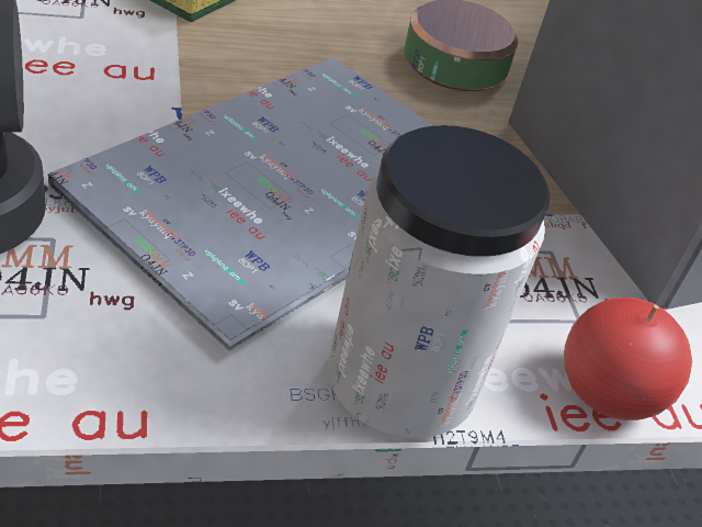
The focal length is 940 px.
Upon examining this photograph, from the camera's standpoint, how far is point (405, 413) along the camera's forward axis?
0.453 m

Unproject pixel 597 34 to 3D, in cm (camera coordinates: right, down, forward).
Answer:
(15.4, -14.3, 58.7)

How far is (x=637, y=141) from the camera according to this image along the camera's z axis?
566 mm

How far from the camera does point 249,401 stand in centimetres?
47.4

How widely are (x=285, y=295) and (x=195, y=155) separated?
13.1 centimetres

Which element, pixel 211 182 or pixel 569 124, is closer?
pixel 211 182

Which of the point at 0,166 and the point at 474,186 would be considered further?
the point at 0,166

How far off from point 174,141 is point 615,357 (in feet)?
1.002

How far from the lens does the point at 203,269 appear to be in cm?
52.1

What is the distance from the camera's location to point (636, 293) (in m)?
0.582

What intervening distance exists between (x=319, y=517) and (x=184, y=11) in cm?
65.2

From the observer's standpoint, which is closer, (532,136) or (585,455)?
(585,455)

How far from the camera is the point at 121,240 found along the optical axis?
53.3 cm

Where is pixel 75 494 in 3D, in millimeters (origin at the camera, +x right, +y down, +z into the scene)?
(-324, 271, 1099)

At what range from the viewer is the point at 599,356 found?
0.472 metres

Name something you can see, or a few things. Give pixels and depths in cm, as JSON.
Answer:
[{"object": "book", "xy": [246, 195], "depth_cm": 57.2}, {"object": "can", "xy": [460, 45], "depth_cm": 69.6}, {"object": "jar", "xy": [434, 278], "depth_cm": 39.1}]

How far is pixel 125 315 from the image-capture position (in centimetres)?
50.1

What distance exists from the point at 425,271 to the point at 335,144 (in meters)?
0.252
